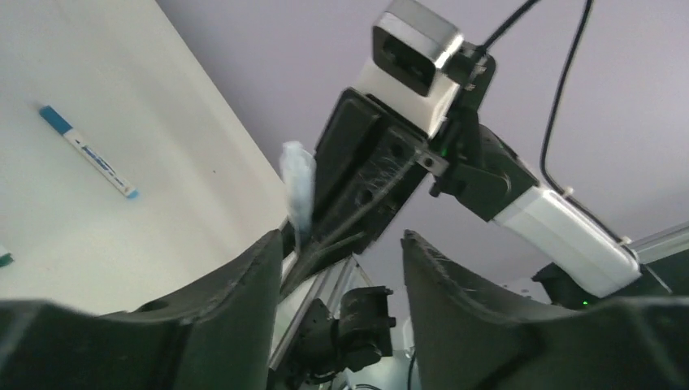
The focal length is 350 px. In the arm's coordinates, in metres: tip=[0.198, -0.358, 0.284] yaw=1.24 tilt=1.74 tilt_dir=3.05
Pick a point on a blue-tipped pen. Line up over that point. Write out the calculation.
Blue-tipped pen: pixel (89, 153)
Spot straight below the gripper: below the image
Offset right in the image ~ -0.110 m
Offset up in the image ~ 0.219 m
Image right, in the arm's axes = (cos(yaw), sin(yaw)) = (cos(1.24), sin(1.24)) = (0.325, 0.946)
Image up, in the arm's axes = (-sin(yaw), cos(yaw)) = (-0.946, 0.325)
Move = offset right * image right + offset up * image up = -0.110 * (0.325, 0.946) + 0.219 * (-0.946, 0.325) = (-0.243, -0.033) m
New position = tip + move = (0.198, -0.358) + (-0.243, -0.033) = (-0.045, -0.391) m
Length of the move = sqrt((-0.243)**2 + (-0.033)**2) = 0.245 m
Lined up already (within 0.02 m)? 0.245 >= 0.02, so no
